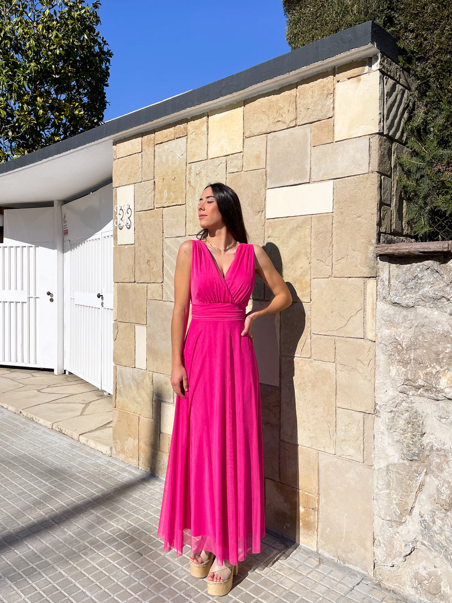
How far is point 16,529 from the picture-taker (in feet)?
9.39

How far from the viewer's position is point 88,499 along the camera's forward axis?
3.24m

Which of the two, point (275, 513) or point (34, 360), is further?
point (34, 360)

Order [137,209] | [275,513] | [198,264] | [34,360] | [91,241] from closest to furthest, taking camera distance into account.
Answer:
1. [198,264]
2. [275,513]
3. [137,209]
4. [91,241]
5. [34,360]

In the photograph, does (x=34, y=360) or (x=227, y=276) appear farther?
(x=34, y=360)

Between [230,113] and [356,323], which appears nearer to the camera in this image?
[356,323]

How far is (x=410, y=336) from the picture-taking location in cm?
219

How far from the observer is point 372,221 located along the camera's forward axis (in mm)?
2277

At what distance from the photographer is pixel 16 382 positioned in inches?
259

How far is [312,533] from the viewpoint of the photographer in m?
2.57

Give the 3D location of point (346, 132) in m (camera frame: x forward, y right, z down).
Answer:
(2.36, 0.60, -0.83)

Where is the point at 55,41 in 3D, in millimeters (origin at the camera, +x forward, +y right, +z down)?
(9141, -3264, -4986)

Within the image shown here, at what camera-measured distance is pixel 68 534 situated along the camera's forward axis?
280cm

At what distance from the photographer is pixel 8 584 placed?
2340 millimetres

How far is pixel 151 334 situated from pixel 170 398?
50cm

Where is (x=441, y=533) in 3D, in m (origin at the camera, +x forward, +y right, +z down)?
(2.10, 0.95, 1.02)

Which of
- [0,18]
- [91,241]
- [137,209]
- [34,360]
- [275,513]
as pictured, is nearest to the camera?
[275,513]

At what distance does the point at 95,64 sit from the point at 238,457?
33.0 feet

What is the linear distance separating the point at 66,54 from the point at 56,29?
1.45ft

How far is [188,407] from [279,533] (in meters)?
1.04

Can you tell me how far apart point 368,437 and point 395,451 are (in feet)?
0.47

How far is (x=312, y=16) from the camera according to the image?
14.4 feet

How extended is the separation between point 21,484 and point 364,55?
3530 mm
